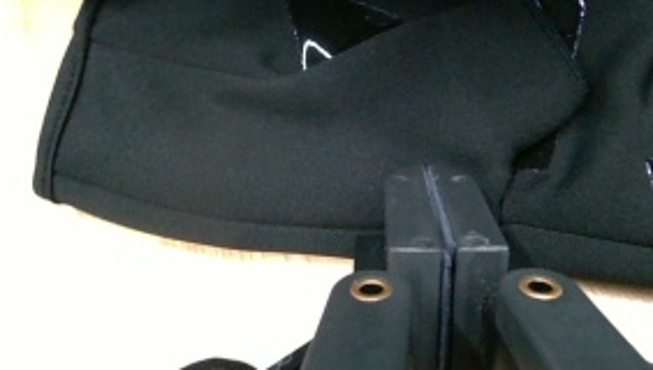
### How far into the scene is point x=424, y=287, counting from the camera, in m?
0.073 m

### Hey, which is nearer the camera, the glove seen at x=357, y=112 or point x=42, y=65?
the glove seen at x=357, y=112

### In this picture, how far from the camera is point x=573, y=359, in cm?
5.3 cm

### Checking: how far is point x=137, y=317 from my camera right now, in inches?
5.2 in

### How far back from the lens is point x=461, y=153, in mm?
112 mm

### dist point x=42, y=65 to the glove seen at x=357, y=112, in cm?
11.0 cm

